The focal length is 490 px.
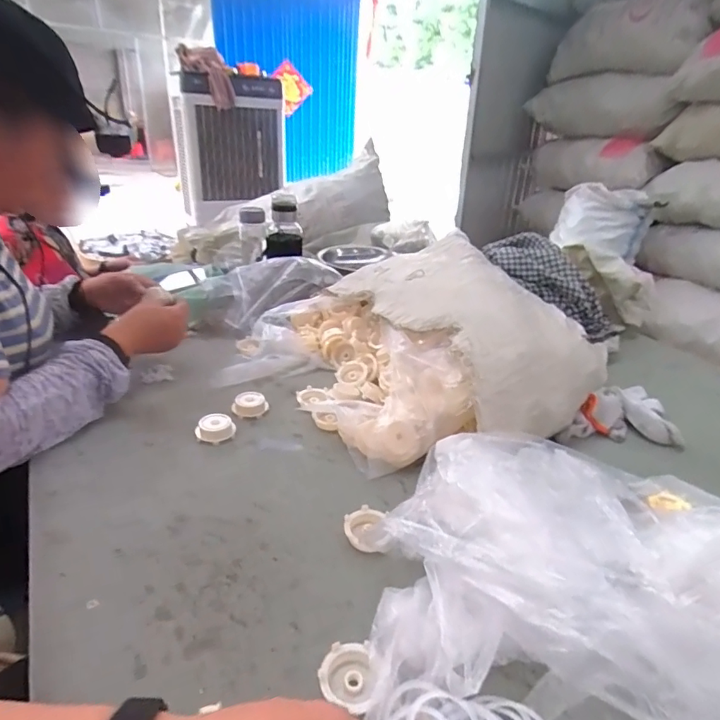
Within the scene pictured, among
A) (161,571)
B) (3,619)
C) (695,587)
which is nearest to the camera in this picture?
(695,587)

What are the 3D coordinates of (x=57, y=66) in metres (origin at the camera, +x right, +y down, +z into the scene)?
(-0.407, -0.395, 0.664)

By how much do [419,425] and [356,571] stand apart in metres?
0.221

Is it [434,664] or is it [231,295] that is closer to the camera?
[434,664]

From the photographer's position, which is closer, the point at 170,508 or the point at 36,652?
the point at 36,652

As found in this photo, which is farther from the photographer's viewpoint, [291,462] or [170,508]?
[291,462]

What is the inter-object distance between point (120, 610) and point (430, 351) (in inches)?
20.50

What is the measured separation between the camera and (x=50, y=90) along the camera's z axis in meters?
0.687

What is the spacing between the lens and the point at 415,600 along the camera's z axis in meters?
0.433

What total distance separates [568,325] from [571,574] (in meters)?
0.519

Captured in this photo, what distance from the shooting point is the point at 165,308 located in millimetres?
798

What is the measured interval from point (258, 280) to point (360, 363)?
362 mm

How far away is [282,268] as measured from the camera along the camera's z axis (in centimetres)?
108.9

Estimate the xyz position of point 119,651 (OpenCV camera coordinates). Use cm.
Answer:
(-20.7, 25.0, 42.3)

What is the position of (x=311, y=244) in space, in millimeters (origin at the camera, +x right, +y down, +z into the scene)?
(-184, -442, 1881)

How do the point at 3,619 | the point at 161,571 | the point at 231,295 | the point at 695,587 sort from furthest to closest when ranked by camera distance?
the point at 231,295, the point at 3,619, the point at 161,571, the point at 695,587

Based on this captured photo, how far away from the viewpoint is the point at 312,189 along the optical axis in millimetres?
2032

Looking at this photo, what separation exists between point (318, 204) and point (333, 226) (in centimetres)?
11.4

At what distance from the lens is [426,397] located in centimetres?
67.9

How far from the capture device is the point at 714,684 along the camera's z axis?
0.313m

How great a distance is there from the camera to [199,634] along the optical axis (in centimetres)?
44.1

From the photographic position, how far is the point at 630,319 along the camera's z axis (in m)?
1.110

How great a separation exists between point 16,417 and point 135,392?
0.207 metres
